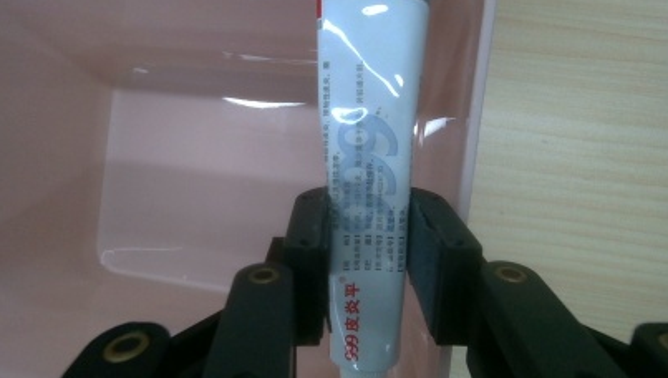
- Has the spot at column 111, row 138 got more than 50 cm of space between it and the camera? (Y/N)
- N
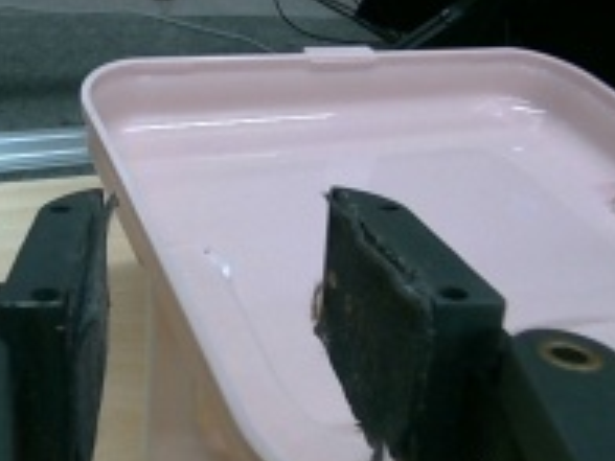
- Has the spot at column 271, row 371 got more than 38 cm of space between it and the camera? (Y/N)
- N
